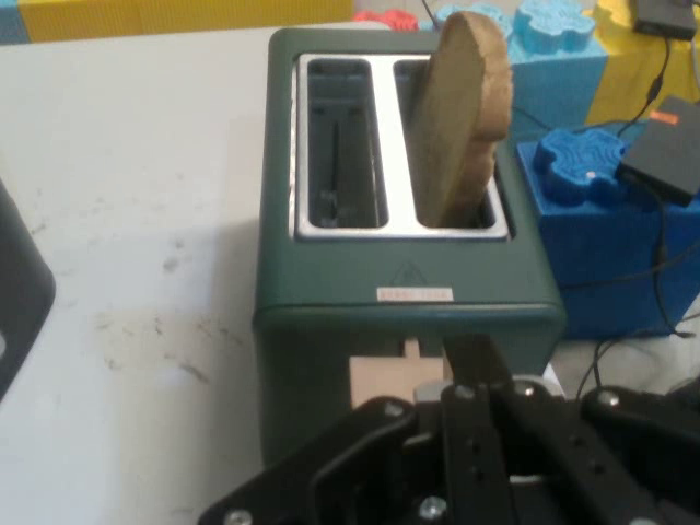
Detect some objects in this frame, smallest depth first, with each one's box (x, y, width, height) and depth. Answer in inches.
- green toaster: [254, 28, 311, 436]; 10.4 in
- bread slice: [407, 12, 106, 216]; 11.9 in
- black plastic object: [0, 182, 56, 218]; 16.0 in
- blue toy block: [0, 0, 30, 45]; 34.0 in
- black plastic object: [619, 96, 81, 110]; 34.3 in
- blue toy block: [516, 129, 184, 210]; 35.8 in
- blue toy block: [509, 0, 98, 137]; 44.5 in
- yellow toy block: [586, 0, 114, 124]; 45.1 in

